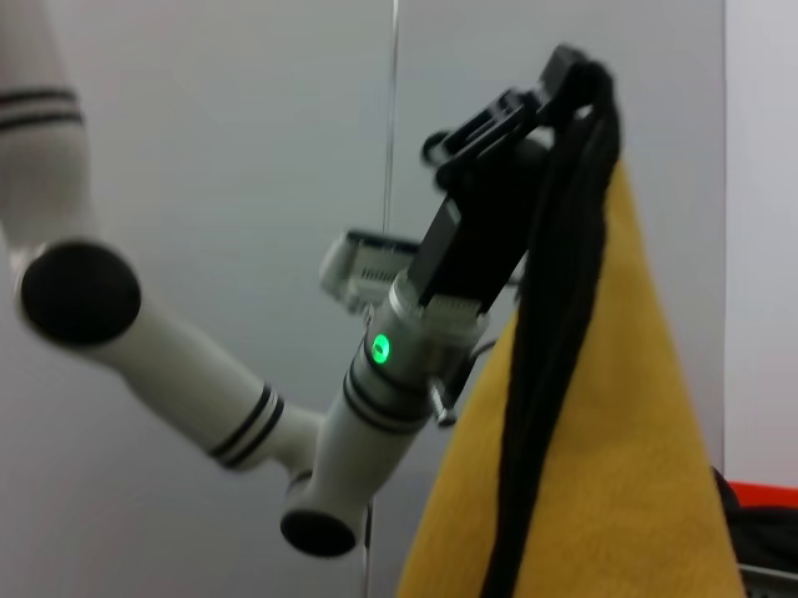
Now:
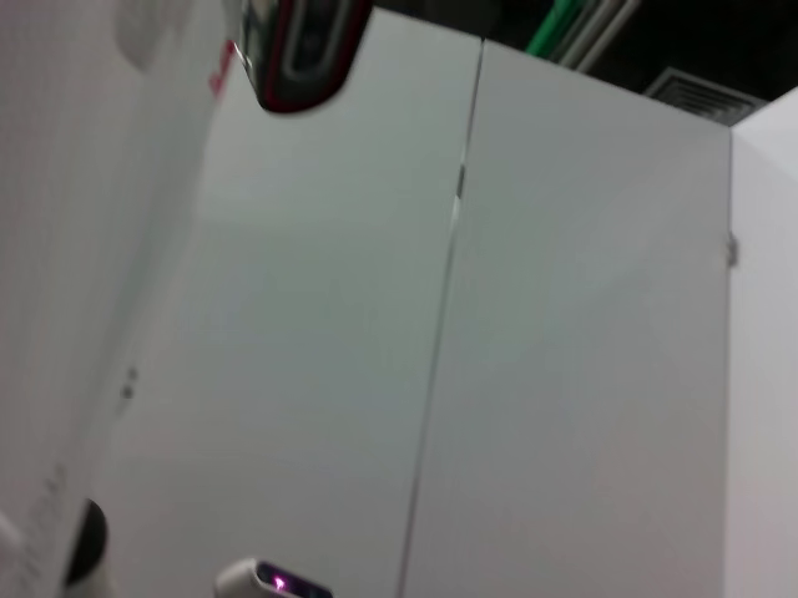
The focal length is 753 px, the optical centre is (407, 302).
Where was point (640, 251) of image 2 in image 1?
out of view
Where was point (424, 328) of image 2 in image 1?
[370, 89]
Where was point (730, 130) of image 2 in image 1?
out of view
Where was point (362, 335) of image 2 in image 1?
[299, 105]
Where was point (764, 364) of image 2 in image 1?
[760, 81]
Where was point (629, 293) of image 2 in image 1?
[603, 20]
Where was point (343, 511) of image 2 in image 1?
[307, 296]
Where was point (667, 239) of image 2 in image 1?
out of view
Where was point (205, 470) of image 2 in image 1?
[147, 271]
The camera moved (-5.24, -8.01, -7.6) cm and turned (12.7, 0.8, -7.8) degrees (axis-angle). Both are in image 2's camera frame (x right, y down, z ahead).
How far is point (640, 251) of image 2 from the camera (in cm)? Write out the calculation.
Same point in image 1: out of view, so can't triangulate
Depth by eye: about 102.6 cm
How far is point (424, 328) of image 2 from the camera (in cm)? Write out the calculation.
Same point in image 1: (370, 89)
Lens distortion: small
Corrected for the turn = (370, 89) rotated by (-12.7, -0.8, 7.8) degrees = (378, 257)
Shift in y = 257 - 328 = -71 px
Pixels from centre = 257 - 302 = -45 px
Depth = (focal length * move down - pixels from centre * move ahead) / shift = (753 * (-8.01) - (-45) * (-7.6)) / (-71) = (-6031.53 - 342) / (-71) = -6373.53 / (-71) = 89.8 cm
